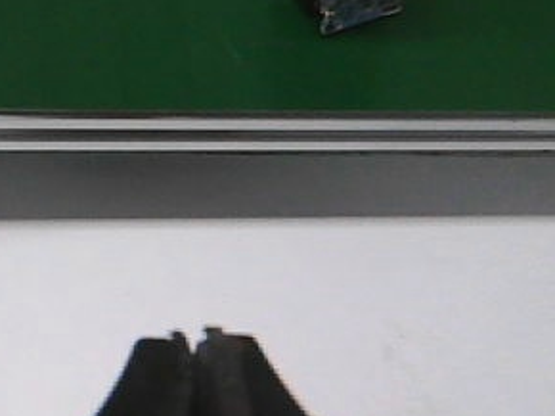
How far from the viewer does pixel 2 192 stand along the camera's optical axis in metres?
0.346

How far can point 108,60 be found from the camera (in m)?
0.298

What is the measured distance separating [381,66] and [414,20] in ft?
0.083

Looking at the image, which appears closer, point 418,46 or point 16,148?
point 16,148

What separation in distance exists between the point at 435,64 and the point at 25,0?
139 millimetres

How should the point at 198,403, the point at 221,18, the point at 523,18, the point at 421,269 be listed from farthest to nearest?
the point at 421,269, the point at 523,18, the point at 221,18, the point at 198,403

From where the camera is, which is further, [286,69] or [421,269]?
[421,269]

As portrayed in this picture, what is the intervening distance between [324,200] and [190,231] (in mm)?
56

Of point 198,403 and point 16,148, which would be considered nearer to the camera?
point 198,403

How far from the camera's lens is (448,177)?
390 mm

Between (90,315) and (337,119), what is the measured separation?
0.364 ft

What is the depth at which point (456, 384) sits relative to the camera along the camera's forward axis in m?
0.345

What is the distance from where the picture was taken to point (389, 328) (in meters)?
0.351

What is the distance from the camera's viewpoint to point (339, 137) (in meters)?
0.314

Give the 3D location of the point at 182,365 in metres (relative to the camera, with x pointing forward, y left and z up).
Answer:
(0.107, 0.011, -0.018)

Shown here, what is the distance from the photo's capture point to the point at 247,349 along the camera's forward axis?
0.109m

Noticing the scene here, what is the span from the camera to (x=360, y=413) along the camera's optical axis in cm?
33.3

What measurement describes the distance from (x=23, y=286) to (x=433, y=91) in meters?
0.157

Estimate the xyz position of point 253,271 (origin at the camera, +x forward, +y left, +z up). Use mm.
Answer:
(351, 9, -24)

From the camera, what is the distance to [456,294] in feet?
1.193

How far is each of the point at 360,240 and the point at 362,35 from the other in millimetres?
84

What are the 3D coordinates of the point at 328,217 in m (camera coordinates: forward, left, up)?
(0.369, -0.020, -0.004)

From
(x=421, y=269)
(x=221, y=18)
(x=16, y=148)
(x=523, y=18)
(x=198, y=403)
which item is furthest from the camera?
(x=421, y=269)
